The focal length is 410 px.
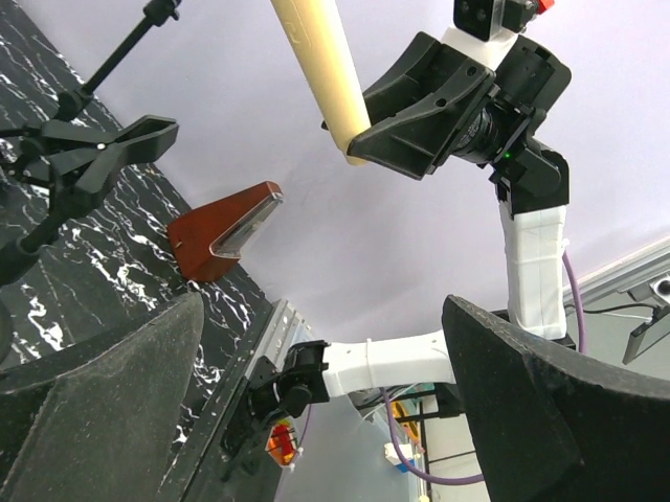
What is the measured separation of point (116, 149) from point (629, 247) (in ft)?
2.82

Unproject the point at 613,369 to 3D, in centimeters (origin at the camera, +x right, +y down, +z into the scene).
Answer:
(5.8, 2.3, 8.2)

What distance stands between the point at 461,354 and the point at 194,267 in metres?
0.59

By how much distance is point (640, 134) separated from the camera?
2.197 ft

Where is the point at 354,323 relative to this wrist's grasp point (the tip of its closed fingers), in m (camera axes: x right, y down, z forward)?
(0.061, 0.134, 0.756)

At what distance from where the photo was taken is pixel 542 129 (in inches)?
26.93

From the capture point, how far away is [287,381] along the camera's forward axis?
1.902 ft

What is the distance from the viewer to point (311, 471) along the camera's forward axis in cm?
67.4

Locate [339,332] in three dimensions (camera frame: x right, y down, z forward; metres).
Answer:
(0.028, 0.174, 0.919)

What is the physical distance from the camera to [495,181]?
1.465 feet

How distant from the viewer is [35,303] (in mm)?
442

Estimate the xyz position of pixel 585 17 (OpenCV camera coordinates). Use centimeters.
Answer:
(38.9, -35.7, 61.0)

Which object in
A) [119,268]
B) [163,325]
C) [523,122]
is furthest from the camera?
[119,268]

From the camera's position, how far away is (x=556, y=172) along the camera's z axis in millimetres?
393

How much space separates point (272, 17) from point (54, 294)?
0.54 metres

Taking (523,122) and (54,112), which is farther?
(54,112)

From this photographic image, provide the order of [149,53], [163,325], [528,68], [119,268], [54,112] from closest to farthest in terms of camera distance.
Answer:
1. [163,325]
2. [528,68]
3. [119,268]
4. [54,112]
5. [149,53]

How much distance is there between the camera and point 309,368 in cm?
57.1

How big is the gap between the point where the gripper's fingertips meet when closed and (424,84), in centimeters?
27.6

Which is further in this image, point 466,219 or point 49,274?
point 466,219

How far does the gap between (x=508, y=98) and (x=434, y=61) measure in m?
0.09

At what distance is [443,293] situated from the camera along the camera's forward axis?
2.774 ft

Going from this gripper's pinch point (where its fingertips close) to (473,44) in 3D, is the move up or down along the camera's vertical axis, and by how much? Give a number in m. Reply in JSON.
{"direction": "up", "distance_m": 0.192}

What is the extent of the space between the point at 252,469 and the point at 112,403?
0.56m

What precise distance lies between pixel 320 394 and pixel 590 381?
539mm

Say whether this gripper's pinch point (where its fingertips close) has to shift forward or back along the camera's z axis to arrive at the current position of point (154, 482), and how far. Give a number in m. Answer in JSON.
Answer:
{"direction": "back", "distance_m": 0.041}

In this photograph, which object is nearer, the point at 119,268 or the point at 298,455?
the point at 119,268
